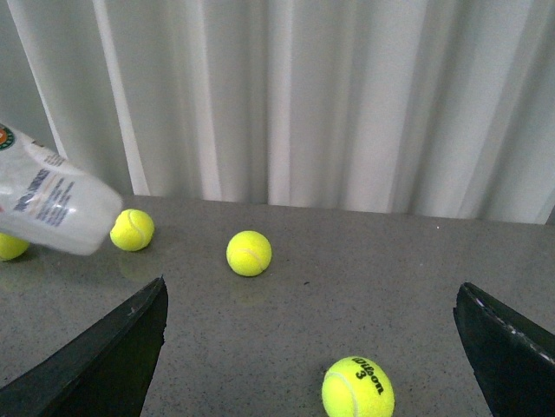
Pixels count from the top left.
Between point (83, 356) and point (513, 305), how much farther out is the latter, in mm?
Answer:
416 mm
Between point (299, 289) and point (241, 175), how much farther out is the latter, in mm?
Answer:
205 mm
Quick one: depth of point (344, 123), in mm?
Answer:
636 mm
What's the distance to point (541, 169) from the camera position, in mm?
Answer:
625 mm
